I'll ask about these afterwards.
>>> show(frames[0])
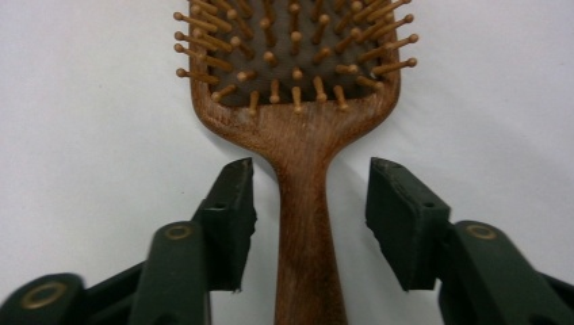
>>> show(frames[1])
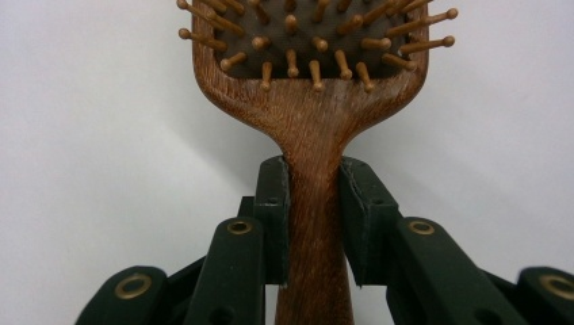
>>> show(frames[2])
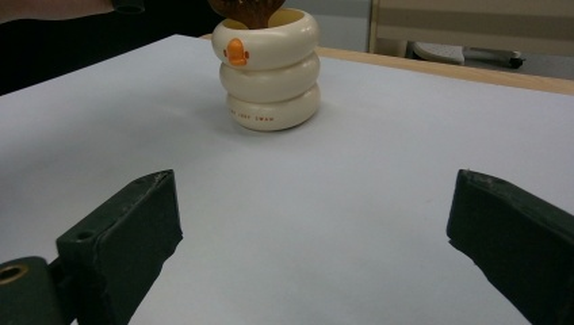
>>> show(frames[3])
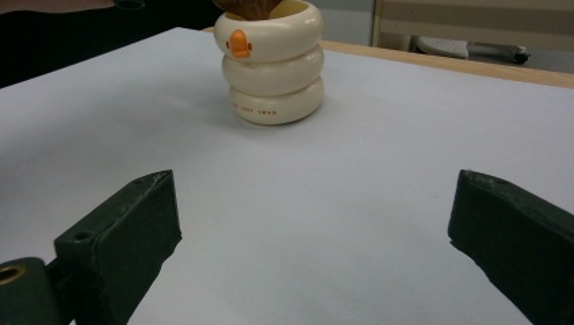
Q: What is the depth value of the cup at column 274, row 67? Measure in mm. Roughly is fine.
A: 258
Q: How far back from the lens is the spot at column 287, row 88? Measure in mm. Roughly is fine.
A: 270
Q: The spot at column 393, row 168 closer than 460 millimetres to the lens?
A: Yep.
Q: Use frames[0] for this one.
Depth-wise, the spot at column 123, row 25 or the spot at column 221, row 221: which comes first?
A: spot at column 221, row 221
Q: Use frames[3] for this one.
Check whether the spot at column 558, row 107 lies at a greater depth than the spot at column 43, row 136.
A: Nope.
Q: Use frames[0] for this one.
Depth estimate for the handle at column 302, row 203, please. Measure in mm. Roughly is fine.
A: 91
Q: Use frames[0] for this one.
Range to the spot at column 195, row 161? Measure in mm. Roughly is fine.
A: 124
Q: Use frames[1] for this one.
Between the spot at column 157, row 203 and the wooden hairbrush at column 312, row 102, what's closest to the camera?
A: wooden hairbrush at column 312, row 102
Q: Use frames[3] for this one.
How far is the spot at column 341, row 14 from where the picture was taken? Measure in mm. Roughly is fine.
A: 1442
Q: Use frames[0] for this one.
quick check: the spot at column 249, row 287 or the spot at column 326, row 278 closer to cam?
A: spot at column 326, row 278
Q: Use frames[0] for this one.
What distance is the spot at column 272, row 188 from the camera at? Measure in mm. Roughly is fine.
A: 121
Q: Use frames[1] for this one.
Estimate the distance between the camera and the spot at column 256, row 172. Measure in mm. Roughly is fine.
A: 147
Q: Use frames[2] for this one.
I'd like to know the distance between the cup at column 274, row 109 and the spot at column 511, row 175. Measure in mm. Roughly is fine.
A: 203
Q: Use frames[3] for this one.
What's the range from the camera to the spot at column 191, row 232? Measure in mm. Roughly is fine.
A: 204
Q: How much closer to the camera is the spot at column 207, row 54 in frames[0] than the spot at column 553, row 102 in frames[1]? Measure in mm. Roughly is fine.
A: 70
